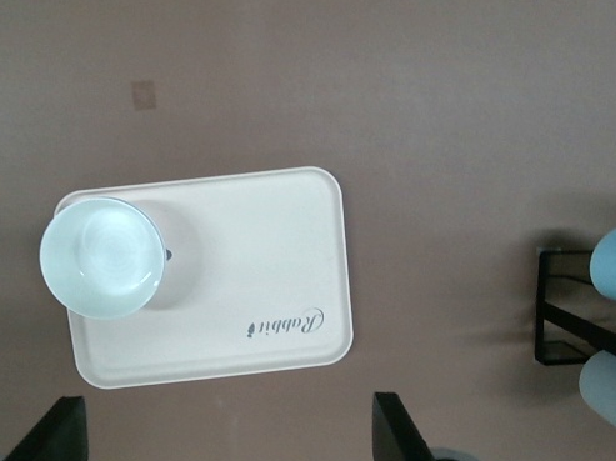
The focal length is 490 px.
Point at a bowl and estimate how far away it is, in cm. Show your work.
Pixel: (103, 256)
Edge pixels: (40, 258), (165, 258)
Size in the image = 165 - 40 = 125 px
Real size ≈ 11.9 cm
Depth = focal length * real size / size in the image = 490 * 11.9 / 125 = 46.6 cm
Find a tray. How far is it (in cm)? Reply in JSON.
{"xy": [259, 254], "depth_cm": 53.0}
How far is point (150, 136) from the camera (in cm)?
51.3
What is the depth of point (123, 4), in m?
0.497
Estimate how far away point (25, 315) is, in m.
0.531
